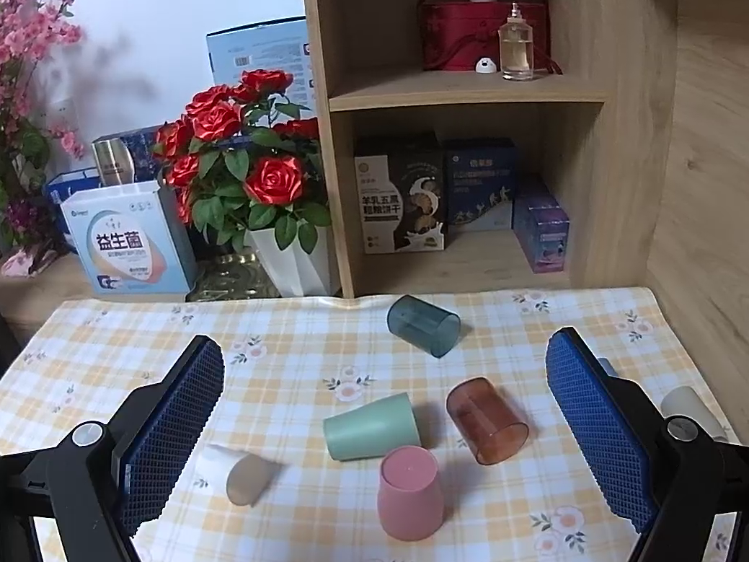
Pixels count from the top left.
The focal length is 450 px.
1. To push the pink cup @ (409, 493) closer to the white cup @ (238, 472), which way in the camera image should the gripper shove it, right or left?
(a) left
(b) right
(a)
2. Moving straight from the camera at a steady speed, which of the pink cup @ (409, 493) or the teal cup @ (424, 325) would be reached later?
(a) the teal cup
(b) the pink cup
(a)
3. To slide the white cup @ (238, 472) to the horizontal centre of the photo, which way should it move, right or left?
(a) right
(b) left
(a)
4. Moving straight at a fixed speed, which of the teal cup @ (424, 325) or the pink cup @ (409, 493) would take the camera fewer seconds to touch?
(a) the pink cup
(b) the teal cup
(a)
